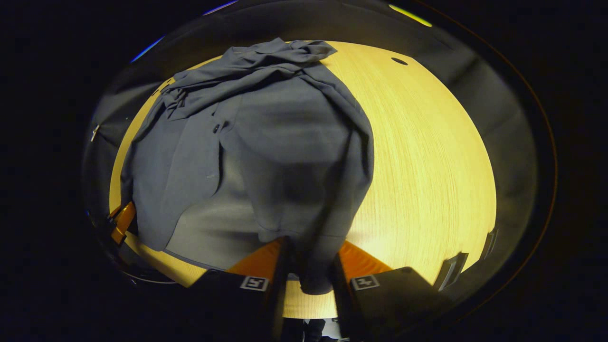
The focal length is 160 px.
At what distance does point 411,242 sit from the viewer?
12.8 centimetres

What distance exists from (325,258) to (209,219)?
0.13m

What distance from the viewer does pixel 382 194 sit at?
0.492 feet

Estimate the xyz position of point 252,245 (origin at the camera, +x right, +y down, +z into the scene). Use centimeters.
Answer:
(-5.2, 7.9, 13.0)

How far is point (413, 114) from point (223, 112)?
0.30m

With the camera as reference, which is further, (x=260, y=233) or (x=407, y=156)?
(x=407, y=156)

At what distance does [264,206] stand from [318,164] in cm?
7.3

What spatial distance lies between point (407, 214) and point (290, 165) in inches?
5.80

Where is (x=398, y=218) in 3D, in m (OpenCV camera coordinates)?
(0.104, 0.054, 0.139)

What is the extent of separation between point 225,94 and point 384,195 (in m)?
0.27

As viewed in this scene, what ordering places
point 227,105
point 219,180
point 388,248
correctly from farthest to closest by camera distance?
point 227,105, point 219,180, point 388,248

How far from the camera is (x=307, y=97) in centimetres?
19.5

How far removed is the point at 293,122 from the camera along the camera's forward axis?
0.18 metres

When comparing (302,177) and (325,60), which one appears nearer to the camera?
(302,177)

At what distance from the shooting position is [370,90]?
0.21 m

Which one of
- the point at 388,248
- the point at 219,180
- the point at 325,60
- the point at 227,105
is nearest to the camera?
the point at 388,248

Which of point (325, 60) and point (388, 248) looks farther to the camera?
point (325, 60)

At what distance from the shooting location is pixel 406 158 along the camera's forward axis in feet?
0.53

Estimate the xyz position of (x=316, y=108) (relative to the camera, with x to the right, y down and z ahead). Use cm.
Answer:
(1.5, -10.2, 18.7)

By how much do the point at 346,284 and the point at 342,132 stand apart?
0.17 meters

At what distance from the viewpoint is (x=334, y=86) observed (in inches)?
7.50

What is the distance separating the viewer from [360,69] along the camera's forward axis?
23.2 cm

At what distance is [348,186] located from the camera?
14.4 cm
